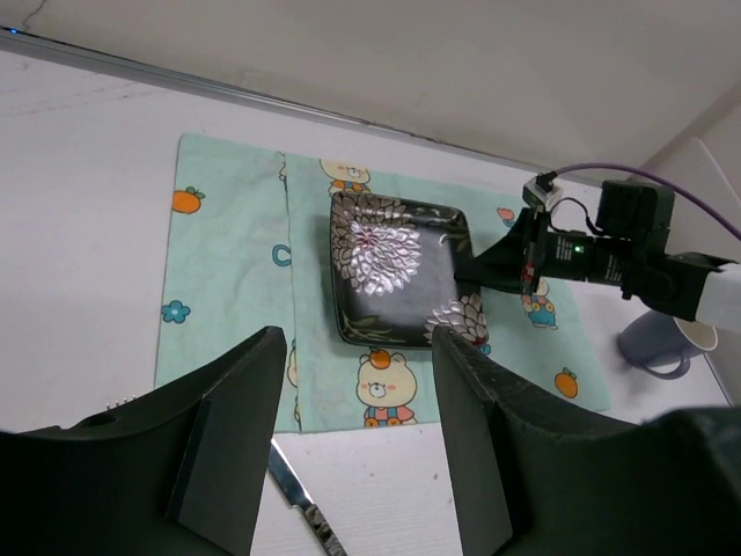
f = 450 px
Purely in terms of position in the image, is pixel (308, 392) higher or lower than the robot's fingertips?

lower

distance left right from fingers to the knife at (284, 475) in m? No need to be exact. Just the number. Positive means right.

-0.07

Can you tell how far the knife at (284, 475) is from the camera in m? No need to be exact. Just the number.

0.40

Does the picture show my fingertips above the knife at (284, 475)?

yes

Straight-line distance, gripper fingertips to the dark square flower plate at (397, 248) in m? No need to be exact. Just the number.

0.44

